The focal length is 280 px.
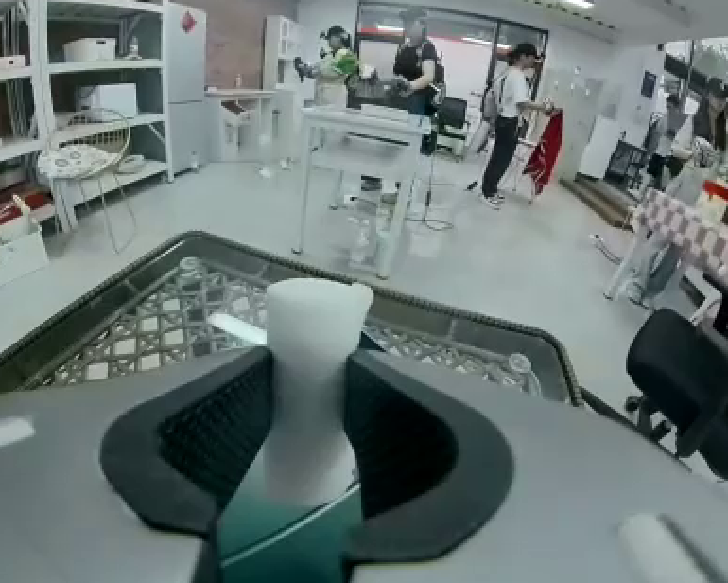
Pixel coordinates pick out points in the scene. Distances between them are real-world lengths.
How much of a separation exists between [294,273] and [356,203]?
1.952 meters

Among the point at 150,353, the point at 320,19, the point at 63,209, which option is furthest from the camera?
the point at 320,19

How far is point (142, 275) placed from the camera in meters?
0.348

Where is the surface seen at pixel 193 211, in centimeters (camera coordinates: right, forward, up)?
(-121.0, 174.3, 52.9)

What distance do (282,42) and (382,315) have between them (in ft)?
16.126

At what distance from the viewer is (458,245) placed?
2061 millimetres

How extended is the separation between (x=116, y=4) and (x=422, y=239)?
2681 millimetres

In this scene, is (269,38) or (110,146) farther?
(269,38)

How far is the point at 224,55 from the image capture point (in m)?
2.516

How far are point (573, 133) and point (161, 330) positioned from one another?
615.9 centimetres

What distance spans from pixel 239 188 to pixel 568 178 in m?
5.574

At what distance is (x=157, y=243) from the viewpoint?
4.579 ft

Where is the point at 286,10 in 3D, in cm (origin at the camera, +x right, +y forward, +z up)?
(-117.9, 320.4, 471.5)

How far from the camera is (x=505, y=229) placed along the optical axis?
2.453 metres

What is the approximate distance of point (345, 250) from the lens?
1.714 meters

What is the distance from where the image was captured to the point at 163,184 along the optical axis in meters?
1.926

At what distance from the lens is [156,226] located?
4.942ft

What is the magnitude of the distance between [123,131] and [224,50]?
82.07 inches

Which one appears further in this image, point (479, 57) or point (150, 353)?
point (479, 57)

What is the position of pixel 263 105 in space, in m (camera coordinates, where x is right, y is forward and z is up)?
(-1.327, 3.133, 2.493)

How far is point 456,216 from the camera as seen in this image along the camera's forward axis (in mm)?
2482

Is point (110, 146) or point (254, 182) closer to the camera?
point (110, 146)

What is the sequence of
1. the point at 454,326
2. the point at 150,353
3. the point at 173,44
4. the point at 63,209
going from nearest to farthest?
the point at 150,353 < the point at 454,326 < the point at 63,209 < the point at 173,44
